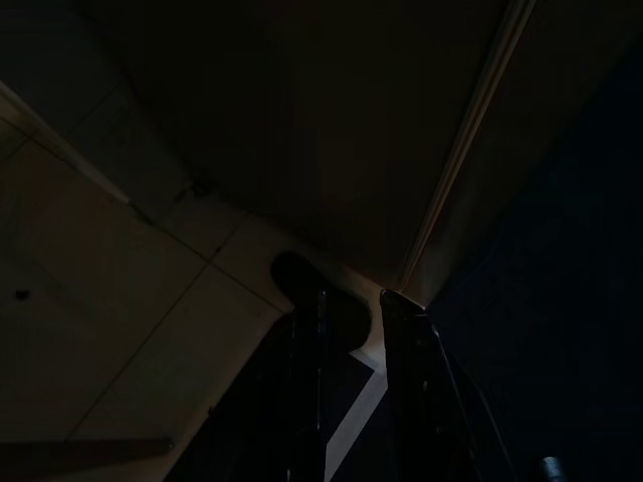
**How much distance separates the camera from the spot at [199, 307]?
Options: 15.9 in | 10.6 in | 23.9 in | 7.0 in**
23.9 in

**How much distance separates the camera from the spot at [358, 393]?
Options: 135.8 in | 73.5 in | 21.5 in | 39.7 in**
21.5 in

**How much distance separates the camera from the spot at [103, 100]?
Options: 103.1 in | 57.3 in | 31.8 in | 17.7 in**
17.7 in

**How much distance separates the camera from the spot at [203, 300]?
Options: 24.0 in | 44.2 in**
24.0 in

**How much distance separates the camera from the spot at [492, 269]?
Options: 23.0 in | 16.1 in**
23.0 in

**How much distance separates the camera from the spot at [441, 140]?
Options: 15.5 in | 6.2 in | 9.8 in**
9.8 in

